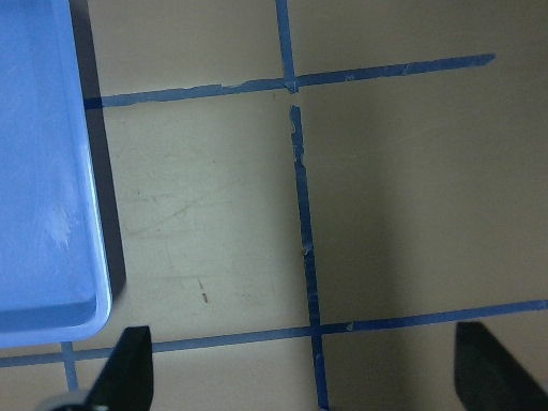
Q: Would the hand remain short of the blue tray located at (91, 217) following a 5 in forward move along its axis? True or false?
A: true
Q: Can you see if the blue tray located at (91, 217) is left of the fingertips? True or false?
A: true
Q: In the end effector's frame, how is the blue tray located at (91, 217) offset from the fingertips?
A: left 6.3 in, then down 1.0 in, then forward 10.5 in
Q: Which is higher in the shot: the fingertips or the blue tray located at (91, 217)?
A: the blue tray located at (91, 217)
